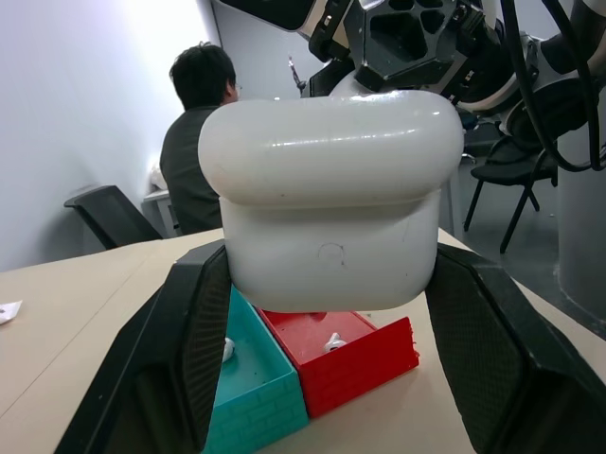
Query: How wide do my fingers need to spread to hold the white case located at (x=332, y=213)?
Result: approximately 0.051 m
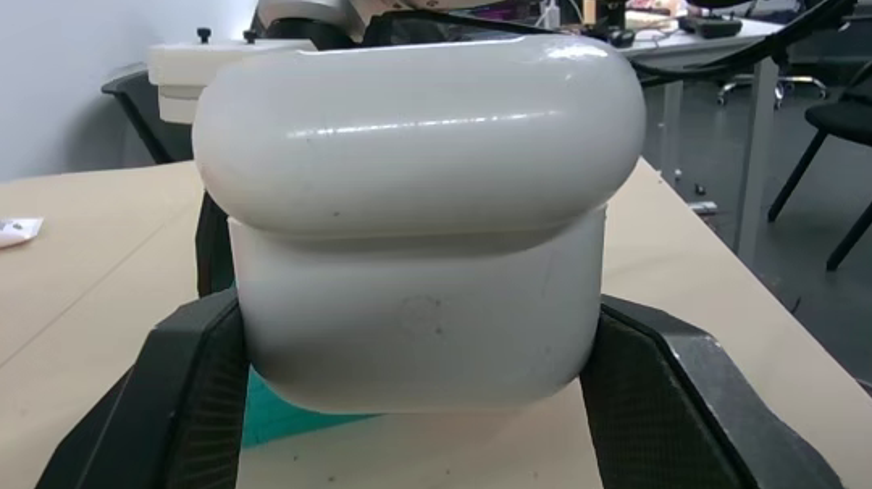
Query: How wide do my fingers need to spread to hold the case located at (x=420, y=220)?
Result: approximately 0.051 m
